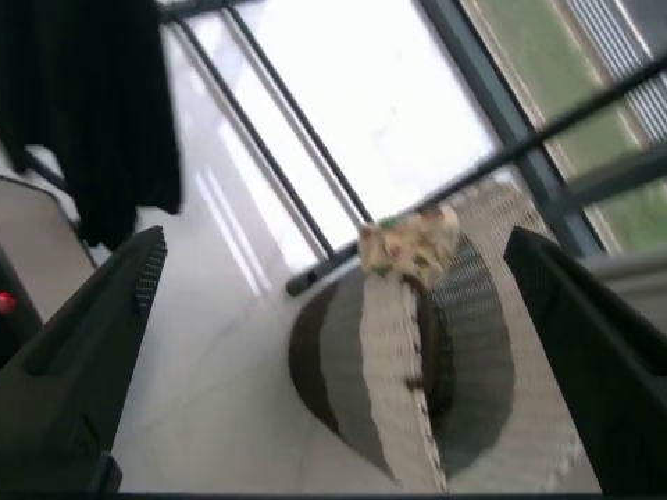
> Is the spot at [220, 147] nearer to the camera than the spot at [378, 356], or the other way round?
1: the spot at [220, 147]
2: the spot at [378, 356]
2
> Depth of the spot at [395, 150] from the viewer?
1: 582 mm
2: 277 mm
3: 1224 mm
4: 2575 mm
3
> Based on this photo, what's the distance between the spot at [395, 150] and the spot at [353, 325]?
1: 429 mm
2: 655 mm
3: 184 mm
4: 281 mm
2
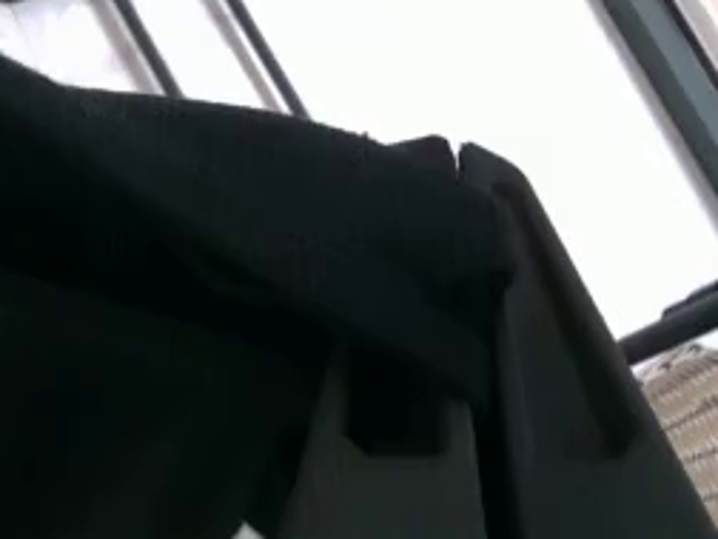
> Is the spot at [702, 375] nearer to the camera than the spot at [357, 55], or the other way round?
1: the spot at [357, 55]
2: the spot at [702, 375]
2
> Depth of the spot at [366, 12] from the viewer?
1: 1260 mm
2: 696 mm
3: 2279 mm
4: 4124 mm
1
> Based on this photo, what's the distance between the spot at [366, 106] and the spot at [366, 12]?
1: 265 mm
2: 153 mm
2
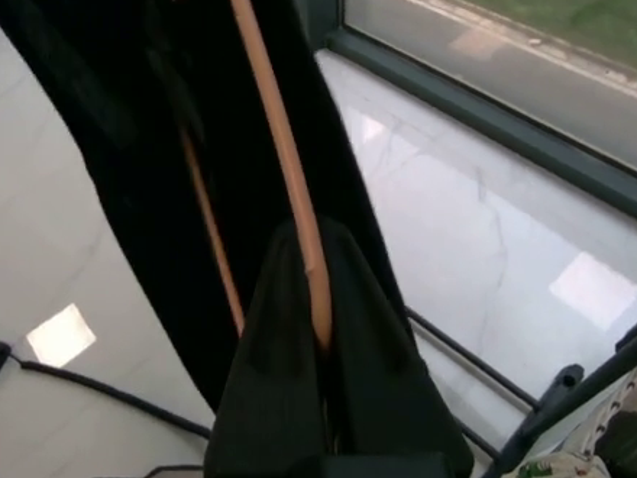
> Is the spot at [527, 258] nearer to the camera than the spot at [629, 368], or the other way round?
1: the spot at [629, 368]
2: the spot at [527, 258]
1
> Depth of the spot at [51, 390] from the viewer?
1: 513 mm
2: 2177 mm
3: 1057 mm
3
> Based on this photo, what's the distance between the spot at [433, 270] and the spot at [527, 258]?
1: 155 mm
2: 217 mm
2
